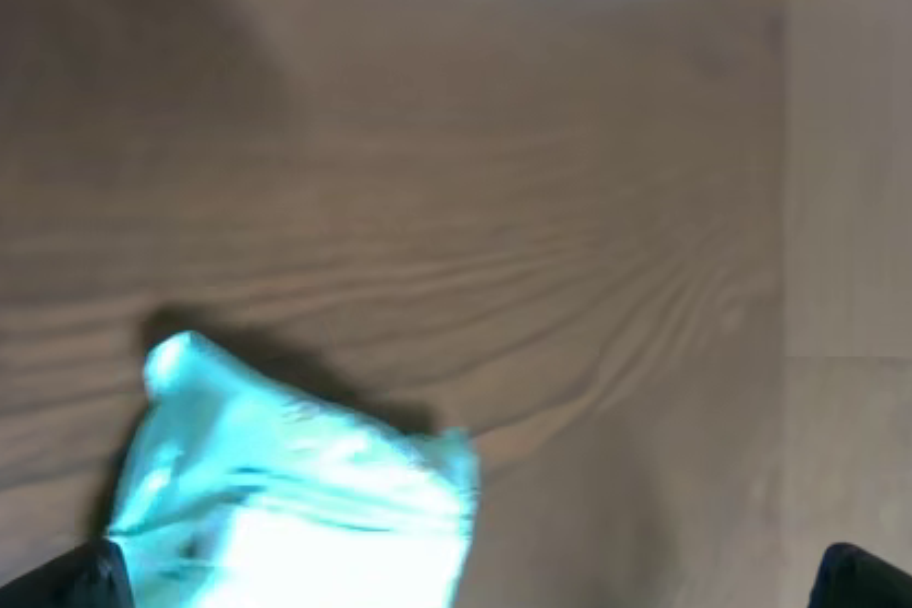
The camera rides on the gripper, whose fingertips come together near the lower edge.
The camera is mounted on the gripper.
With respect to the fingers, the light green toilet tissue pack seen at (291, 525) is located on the left.
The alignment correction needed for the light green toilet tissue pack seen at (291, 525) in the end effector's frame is 36mm to the left and 32mm down.
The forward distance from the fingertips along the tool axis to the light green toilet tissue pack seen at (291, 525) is 47mm.
